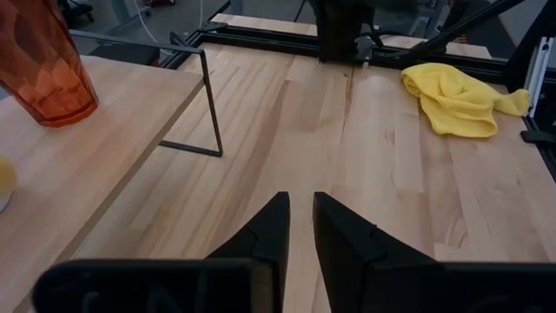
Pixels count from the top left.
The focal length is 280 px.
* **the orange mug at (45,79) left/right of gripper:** Left
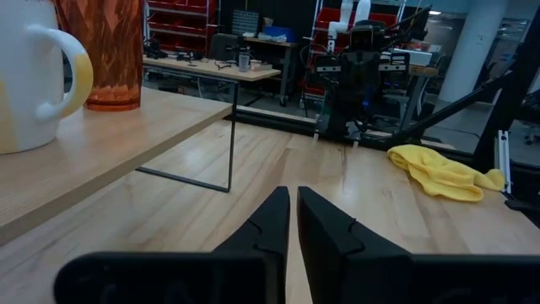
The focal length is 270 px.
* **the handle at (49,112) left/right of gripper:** Left
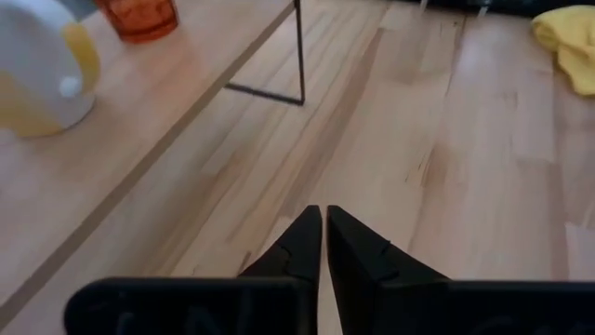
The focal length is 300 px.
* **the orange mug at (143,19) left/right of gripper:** Left
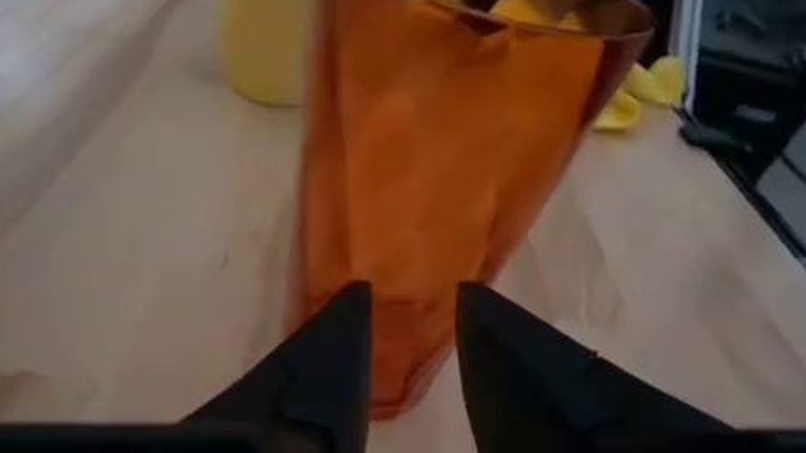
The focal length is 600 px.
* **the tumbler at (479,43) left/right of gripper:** Right
